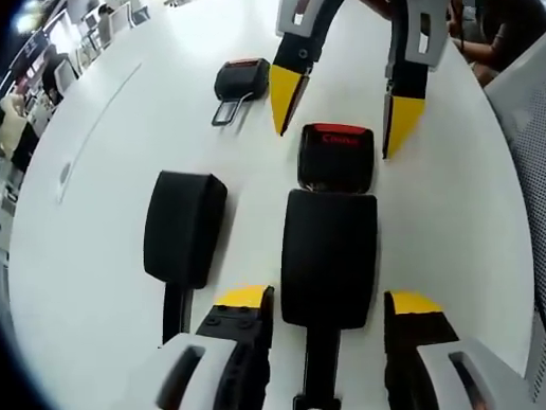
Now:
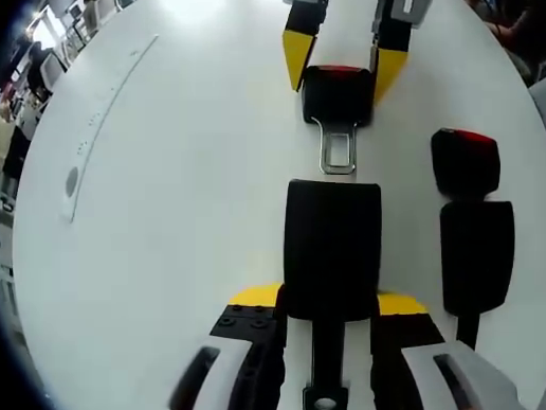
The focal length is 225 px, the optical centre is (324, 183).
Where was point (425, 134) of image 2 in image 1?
hidden
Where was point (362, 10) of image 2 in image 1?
hidden
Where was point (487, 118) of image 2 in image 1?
hidden
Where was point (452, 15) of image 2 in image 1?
hidden
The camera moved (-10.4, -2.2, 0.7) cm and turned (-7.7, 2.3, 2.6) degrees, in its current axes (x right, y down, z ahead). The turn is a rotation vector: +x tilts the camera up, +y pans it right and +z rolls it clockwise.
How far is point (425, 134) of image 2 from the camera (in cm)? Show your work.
Same point in image 1: hidden, so can't triangulate
Depth by eye ≈ 16.1 cm
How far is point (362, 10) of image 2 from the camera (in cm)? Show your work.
Same point in image 1: hidden, so can't triangulate
Depth by eye ≈ 22.3 cm
